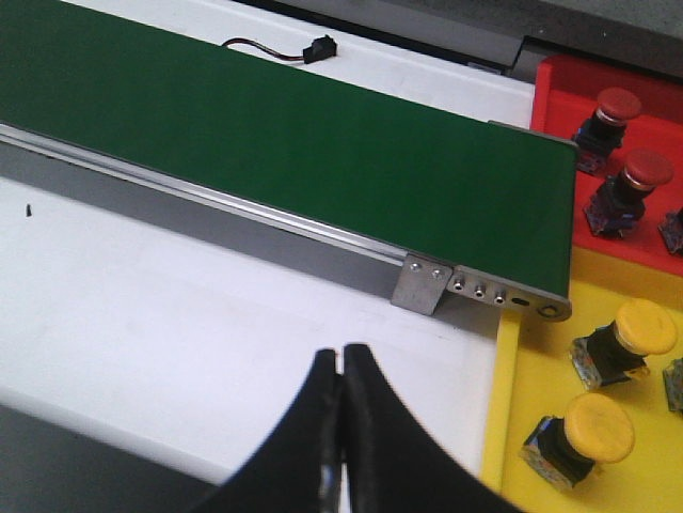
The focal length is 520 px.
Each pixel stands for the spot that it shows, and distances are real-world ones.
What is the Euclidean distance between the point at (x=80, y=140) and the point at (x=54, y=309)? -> 5 inches
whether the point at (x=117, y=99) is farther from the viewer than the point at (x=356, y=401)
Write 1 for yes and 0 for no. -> 1
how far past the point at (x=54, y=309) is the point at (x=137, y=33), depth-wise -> 3 inches
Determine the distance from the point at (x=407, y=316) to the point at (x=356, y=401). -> 13 inches
